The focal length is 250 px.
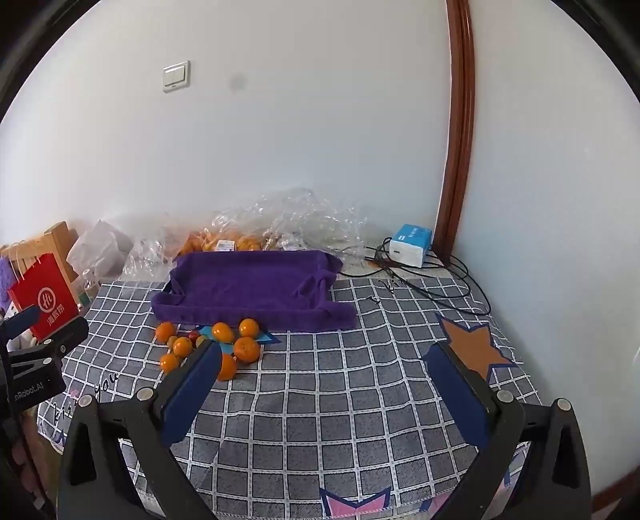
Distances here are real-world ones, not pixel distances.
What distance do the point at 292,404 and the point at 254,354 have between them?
0.316ft

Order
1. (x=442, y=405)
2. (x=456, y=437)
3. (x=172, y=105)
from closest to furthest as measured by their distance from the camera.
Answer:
1. (x=456, y=437)
2. (x=442, y=405)
3. (x=172, y=105)

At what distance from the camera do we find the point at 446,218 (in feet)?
2.229

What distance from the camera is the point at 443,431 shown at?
0.242m

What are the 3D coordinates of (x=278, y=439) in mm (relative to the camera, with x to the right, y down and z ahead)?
(-56, 204, 246)

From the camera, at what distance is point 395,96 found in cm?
52.4

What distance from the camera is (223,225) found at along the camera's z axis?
0.626 m

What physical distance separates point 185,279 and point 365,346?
1.348 ft

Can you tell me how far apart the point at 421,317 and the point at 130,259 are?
2.272 ft

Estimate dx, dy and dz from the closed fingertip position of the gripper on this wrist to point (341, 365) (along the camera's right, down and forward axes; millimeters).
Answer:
(23, 102, 220)

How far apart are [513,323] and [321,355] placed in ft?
1.410

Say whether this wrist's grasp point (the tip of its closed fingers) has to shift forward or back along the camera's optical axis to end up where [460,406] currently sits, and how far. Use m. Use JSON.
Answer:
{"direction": "back", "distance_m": 0.056}

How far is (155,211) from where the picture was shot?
2.086ft

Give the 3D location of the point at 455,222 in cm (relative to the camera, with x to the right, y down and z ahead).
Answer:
(39.8, -15.0, 66.6)

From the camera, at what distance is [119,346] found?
0.327 m

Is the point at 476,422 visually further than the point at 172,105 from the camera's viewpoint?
No

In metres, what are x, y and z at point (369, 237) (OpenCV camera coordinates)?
(0.134, -0.104, 0.730)

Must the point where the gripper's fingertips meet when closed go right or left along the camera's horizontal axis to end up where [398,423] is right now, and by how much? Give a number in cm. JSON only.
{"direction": "right", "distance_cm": 9.3}

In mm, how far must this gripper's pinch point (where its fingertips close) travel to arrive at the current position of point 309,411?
209

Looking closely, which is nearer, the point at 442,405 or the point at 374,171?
the point at 442,405

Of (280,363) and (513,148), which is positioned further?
(513,148)

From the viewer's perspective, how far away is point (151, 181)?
23.00 inches

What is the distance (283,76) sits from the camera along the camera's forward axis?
48.1cm

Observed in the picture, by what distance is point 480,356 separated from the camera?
34.4 cm

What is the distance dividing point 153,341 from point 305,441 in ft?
1.033

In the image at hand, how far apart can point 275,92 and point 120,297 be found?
63.7 cm

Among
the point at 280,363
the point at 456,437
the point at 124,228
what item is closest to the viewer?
the point at 456,437
